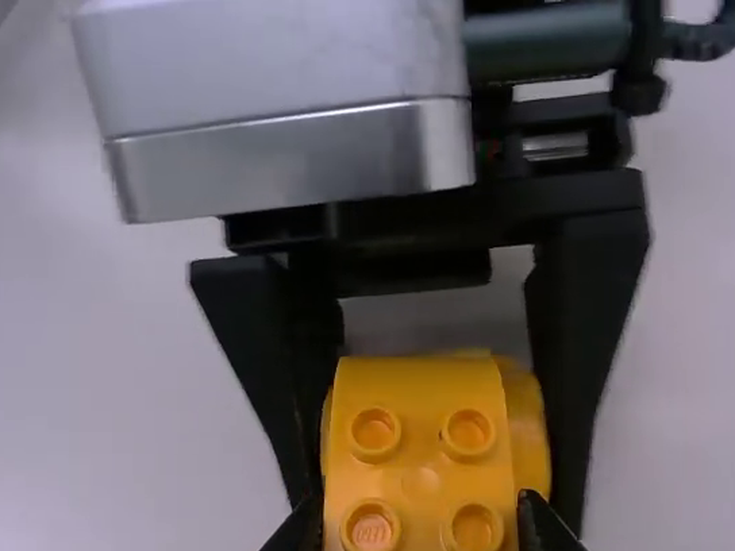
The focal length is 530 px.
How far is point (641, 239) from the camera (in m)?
0.106
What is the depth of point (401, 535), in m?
0.086
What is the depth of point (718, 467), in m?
0.146
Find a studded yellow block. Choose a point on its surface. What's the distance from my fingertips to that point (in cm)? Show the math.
Where the fingertips would meet: at (420, 524), depth ≈ 9.5 cm
Studded yellow block: at (434, 442), depth ≈ 9.4 cm
Ahead = object depth − fingertip depth = 9.4 − 9.5 = -0.1 cm
Right of the fingertips ≈ 0.3 cm
Down from the fingertips ≈ -1.5 cm
Total distance = √(ahead² + right² + down²) = √((-0.1)² + 0.3² + (-1.5)²) = 1.5 cm
